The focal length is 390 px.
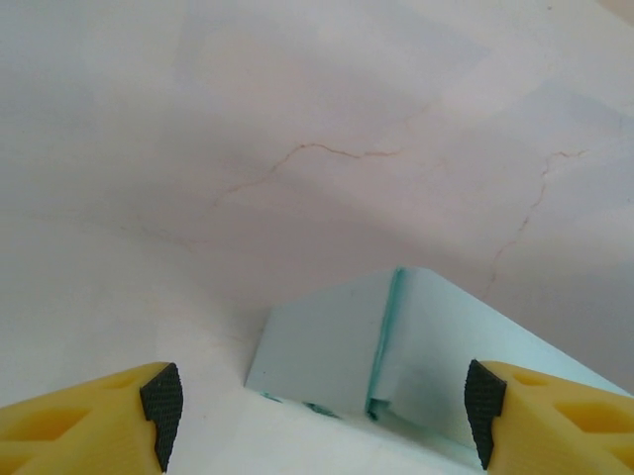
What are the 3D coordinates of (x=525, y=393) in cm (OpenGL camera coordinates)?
(3.9, -2.9, -7.2)

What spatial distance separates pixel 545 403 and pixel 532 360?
0.059m

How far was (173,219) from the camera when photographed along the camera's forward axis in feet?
0.594

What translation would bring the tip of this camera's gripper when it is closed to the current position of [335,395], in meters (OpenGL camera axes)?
(0.003, -0.009, -0.015)

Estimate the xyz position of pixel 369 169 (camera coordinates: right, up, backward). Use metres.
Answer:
(0.032, 0.041, -0.240)

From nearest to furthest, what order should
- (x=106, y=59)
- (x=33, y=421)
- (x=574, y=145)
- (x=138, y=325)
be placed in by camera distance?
1. (x=33, y=421)
2. (x=138, y=325)
3. (x=106, y=59)
4. (x=574, y=145)

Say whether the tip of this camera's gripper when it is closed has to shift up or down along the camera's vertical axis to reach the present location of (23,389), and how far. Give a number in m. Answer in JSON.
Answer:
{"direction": "down", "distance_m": 0.021}

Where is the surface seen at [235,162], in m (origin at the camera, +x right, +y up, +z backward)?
(-0.043, 0.038, -0.202)

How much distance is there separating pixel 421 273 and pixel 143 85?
16.5 centimetres

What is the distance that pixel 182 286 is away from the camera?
0.176m

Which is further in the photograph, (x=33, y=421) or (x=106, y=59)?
(x=106, y=59)

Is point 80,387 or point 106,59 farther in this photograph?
point 106,59

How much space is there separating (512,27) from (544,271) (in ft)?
0.762

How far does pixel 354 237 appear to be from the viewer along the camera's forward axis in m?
0.223

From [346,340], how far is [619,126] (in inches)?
17.58

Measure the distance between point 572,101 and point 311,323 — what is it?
37.6 cm

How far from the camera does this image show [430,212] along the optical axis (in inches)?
10.00

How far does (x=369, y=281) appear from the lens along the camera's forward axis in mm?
121

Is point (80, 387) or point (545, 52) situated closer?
point (80, 387)

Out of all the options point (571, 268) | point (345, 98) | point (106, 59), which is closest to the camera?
point (106, 59)

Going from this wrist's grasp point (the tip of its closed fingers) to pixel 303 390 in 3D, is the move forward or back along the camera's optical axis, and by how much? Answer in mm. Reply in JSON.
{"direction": "forward", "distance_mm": 33}

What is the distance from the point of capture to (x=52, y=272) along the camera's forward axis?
0.155m

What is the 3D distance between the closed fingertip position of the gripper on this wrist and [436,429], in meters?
0.031

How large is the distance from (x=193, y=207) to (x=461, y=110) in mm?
216

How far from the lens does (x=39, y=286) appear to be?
15.2 cm

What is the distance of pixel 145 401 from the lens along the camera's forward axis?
0.077m

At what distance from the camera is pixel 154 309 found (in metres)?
0.168
